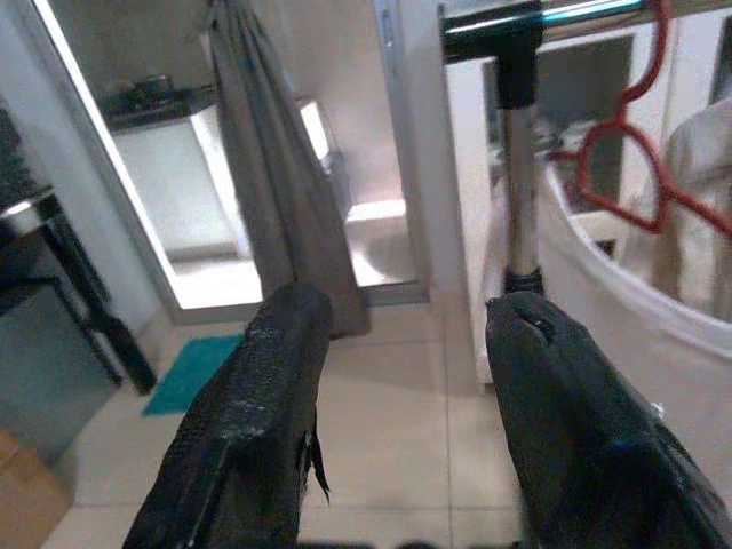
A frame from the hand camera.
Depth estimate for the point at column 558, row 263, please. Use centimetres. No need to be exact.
Close to 36 centimetres.
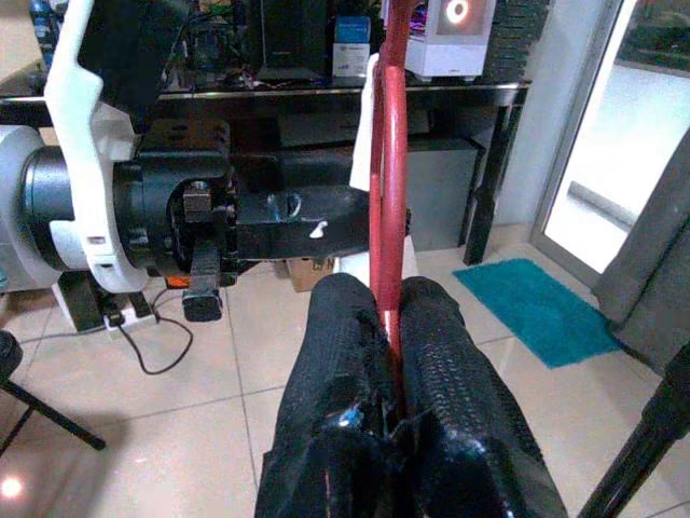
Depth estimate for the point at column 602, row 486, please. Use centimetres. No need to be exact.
Close to 41 centimetres.
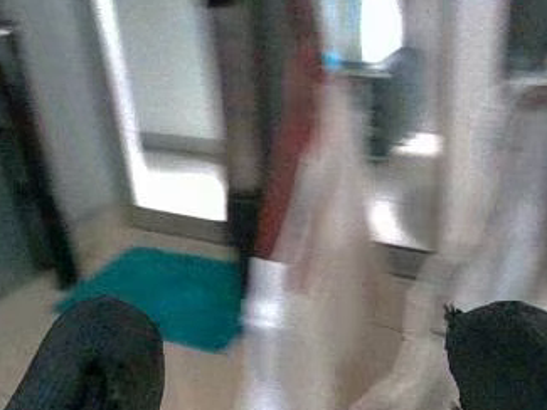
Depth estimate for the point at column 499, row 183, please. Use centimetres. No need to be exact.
Close to 39 centimetres.
